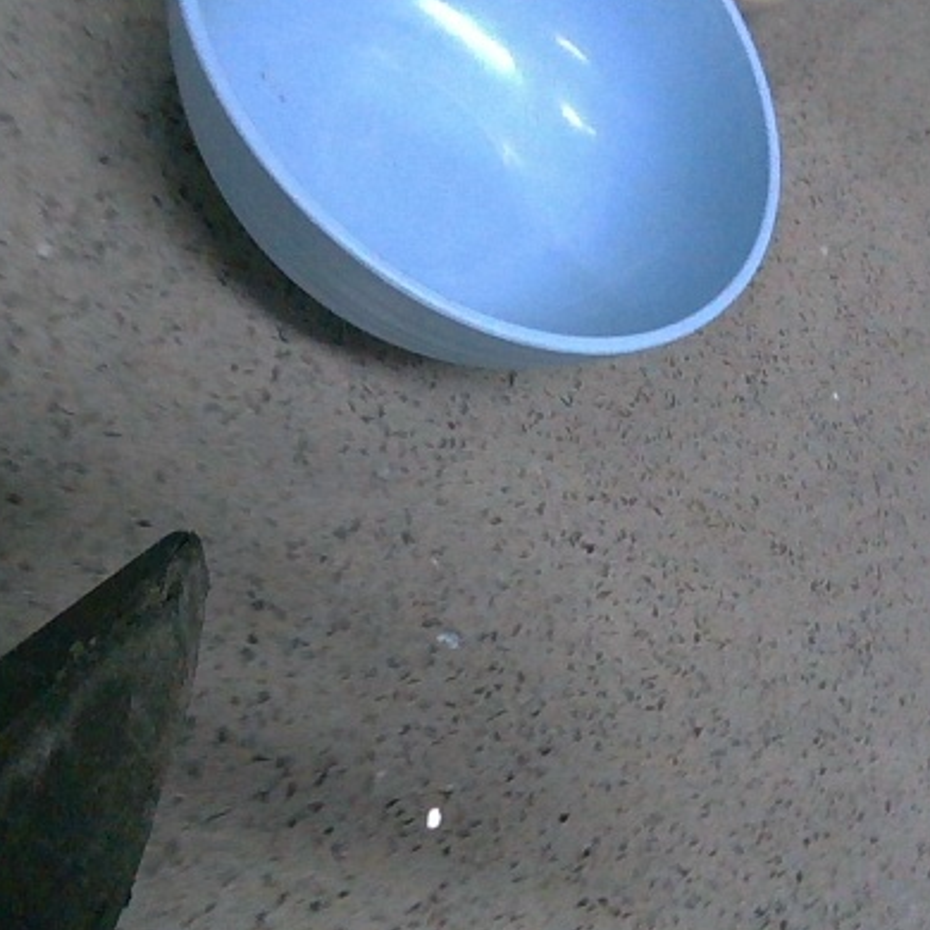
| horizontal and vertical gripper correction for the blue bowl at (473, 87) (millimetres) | left 18 / up 12 |
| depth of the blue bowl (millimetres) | 253 |
